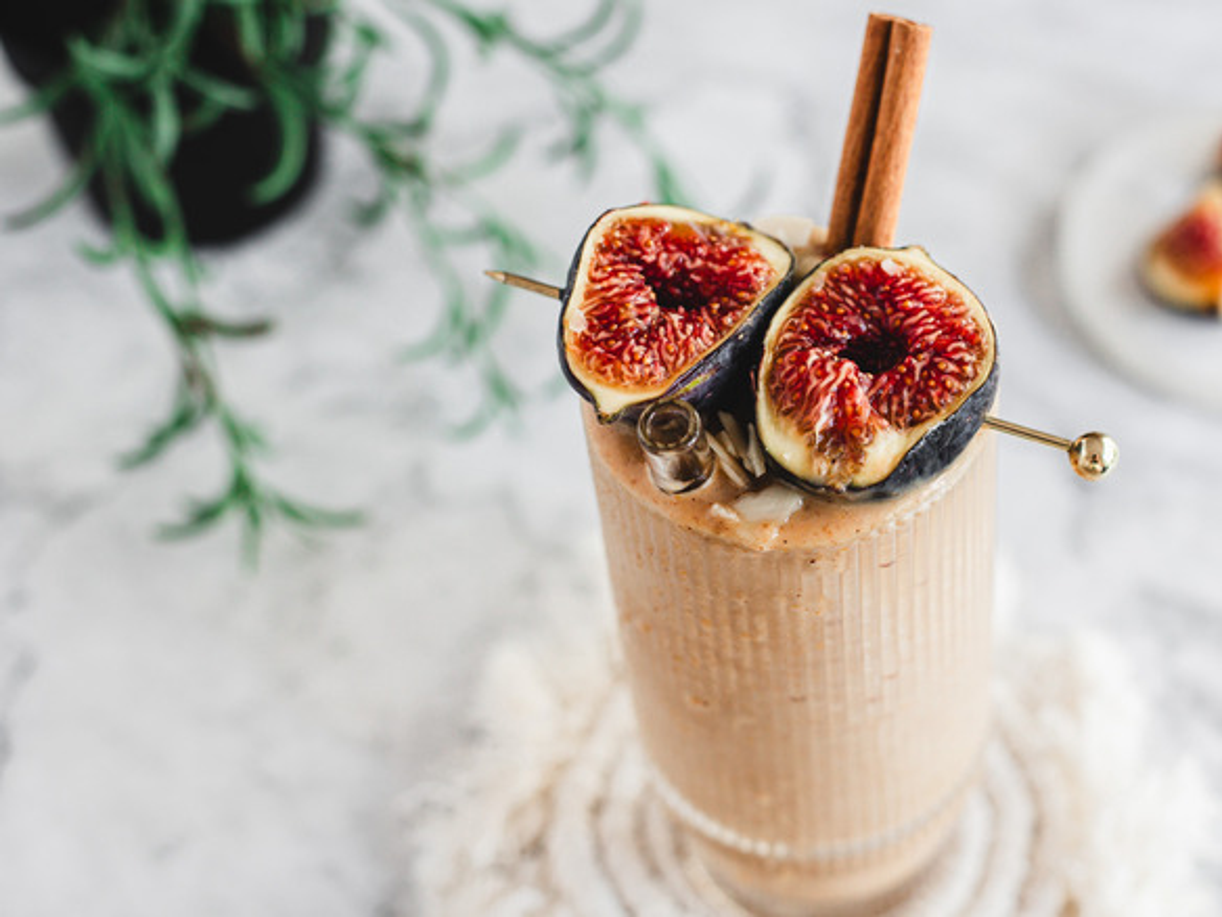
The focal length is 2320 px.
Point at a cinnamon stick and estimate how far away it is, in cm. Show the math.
Pixel: (879, 132)
Endpoints: (856, 243), (900, 19)
Apparent span = √((900 − 856)² + (243 − 19)²) = 228 px
Real span ≈ 4.0 cm
Depth = focal length × real span ÷ apparent span = 2320 × 4.0 ÷ 228 = 40.7 cm
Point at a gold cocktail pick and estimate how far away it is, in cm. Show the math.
Pixel: (1080, 446)
Endpoints: (484, 271), (1112, 459)
Apparent span = √((1112 − 484)² + (459 − 271)²) = 656 px
Real span ≈ 10.9 cm
Depth = focal length × real span ÷ apparent span = 2320 × 10.9 ÷ 656 = 38.5 cm
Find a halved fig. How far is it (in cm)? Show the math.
Pixel: (875, 373)
Endpoints: (796, 482), (946, 273)
Apparent span = √((946 − 796)² + (482 − 273)²) = 257 px
Real span ≈ 4.4 cm
Depth = focal length × real span ÷ apparent span = 2320 × 4.4 ÷ 257 = 39.7 cm
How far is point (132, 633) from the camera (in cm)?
57.6
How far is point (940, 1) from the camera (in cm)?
72.0
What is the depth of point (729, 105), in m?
0.692
